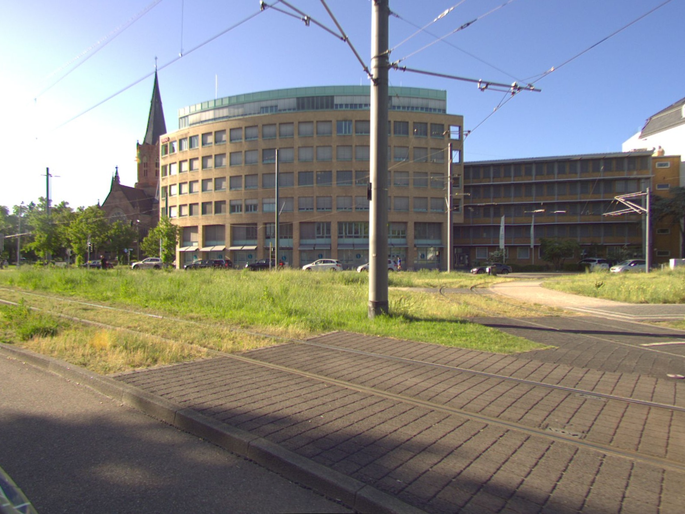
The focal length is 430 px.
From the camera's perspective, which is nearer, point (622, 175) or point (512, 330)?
point (512, 330)

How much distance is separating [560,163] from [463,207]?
633 inches

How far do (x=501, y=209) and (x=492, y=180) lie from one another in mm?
4539

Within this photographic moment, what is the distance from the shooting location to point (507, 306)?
12.9m

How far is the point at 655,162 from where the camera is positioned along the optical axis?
2470 inches

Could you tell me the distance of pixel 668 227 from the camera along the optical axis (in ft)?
204

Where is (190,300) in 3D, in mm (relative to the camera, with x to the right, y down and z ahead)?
(-4995, 1389, 13784)

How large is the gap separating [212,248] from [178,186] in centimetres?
1263

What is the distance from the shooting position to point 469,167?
224 ft

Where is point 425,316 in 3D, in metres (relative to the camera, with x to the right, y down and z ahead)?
(1.90, 1.33, 9.87)

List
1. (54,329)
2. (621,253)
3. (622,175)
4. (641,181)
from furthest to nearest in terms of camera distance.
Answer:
1. (622,175)
2. (621,253)
3. (641,181)
4. (54,329)

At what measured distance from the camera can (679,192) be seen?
54028 mm

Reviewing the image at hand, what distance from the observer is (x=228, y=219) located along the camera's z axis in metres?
63.7

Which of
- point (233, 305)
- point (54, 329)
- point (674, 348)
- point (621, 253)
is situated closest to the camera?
point (674, 348)

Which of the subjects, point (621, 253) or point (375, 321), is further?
point (621, 253)

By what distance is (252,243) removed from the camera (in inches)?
2488

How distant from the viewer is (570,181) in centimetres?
6461

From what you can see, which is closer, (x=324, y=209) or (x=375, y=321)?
(x=375, y=321)

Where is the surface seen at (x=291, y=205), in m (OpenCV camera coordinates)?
(-7.43, -7.17, 61.24)

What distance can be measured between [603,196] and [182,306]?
67574 millimetres

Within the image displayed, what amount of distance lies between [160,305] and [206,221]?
5556 cm

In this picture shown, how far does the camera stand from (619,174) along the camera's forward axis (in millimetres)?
63196

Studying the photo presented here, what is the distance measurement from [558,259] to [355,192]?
27986 mm
